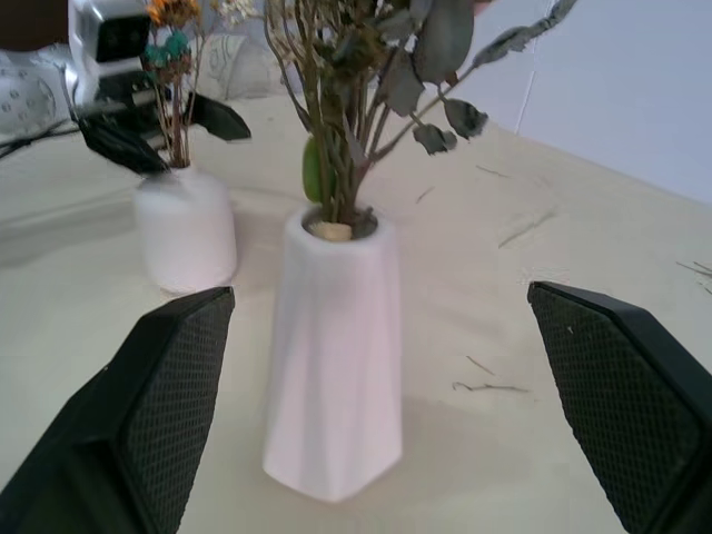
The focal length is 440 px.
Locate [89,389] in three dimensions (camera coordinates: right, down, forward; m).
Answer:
(-0.037, 0.018, 0.061)

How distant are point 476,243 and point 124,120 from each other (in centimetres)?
32.9

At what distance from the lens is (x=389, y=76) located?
15.5 cm

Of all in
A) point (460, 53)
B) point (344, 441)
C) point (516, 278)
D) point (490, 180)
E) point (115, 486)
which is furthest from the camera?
point (490, 180)

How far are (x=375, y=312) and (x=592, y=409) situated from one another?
113 mm

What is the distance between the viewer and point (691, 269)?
42.1 centimetres

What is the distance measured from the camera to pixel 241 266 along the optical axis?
39.1cm

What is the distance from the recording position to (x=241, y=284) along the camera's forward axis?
1.223 feet

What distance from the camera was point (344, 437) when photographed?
21.0cm

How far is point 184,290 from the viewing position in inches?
13.85

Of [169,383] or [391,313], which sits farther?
[391,313]

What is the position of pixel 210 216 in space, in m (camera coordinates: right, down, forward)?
(-0.104, -0.037, 0.330)

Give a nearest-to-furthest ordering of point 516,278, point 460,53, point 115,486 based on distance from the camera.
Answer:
point 115,486 < point 460,53 < point 516,278

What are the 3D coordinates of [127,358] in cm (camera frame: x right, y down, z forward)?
(-3.4, 1.4, 6.6)

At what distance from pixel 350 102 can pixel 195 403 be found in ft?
0.358

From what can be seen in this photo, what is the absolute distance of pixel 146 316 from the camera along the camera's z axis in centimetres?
7.6

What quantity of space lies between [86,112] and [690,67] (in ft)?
2.181

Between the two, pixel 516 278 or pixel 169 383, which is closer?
pixel 169 383

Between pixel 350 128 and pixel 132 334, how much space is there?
0.111m

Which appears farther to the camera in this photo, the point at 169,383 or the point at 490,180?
the point at 490,180

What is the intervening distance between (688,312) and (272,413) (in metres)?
0.359

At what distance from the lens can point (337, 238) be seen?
0.184 m

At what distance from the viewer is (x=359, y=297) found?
18.0cm
